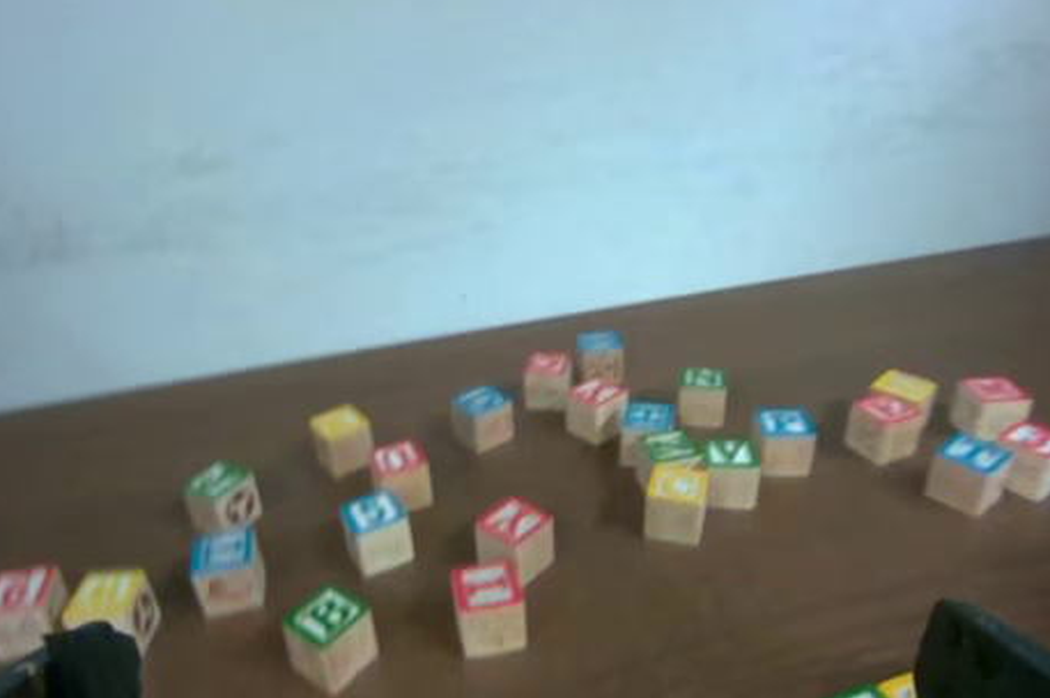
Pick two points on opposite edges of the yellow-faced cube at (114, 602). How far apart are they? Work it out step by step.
True size ≈ 4.0 cm
Edges: (77, 591), (158, 616)
Apparent size = √((158 - 77)² + (616 - 591)²) = 85 px
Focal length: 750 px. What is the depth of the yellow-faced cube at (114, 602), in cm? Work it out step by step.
Depth = focal length · true size / apparent size = 750 · 4.0 / 85 = 35.3 cm
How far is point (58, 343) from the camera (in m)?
0.58
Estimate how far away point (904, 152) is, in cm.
69.2
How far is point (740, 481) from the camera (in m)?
0.42
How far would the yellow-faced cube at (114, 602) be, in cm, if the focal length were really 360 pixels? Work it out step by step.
Depth = focal length · true size / apparent size = 360 · 4.0 / 85 = 16.9 cm
